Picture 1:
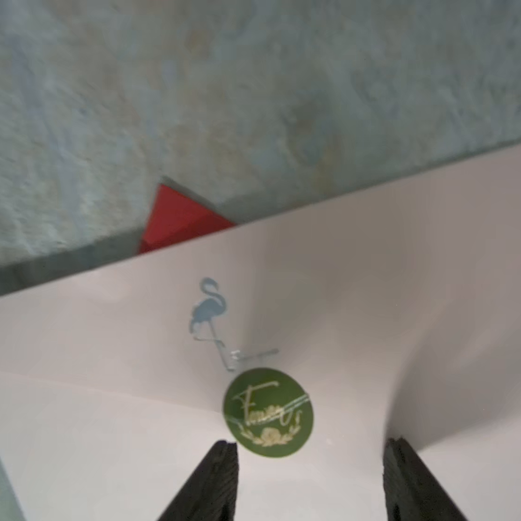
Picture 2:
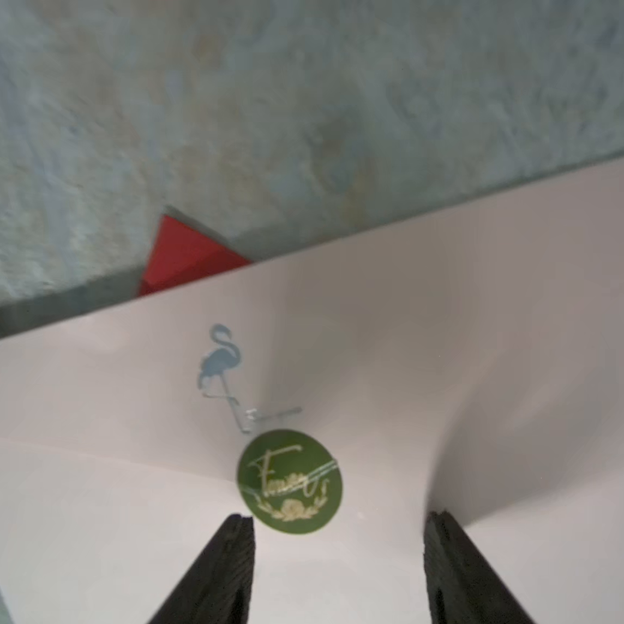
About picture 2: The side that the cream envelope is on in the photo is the right.
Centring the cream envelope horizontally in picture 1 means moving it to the left.
